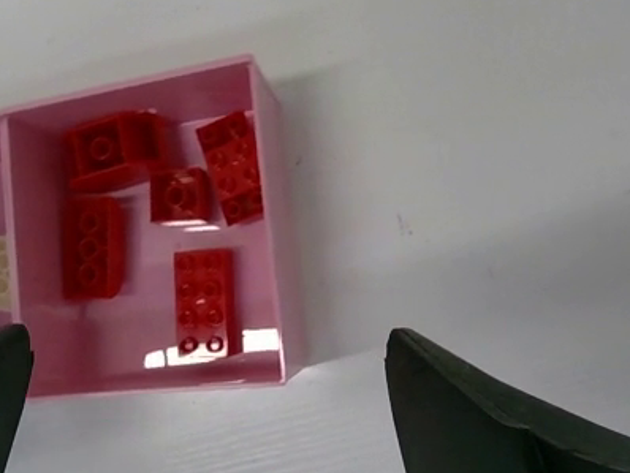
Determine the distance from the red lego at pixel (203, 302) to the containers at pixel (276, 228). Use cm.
7.6 centimetres
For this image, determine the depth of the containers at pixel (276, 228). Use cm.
31.1 centimetres
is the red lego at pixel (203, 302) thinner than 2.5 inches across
yes
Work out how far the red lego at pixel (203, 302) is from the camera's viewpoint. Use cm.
36.3 centimetres
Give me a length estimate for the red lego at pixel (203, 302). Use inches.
2.4 inches
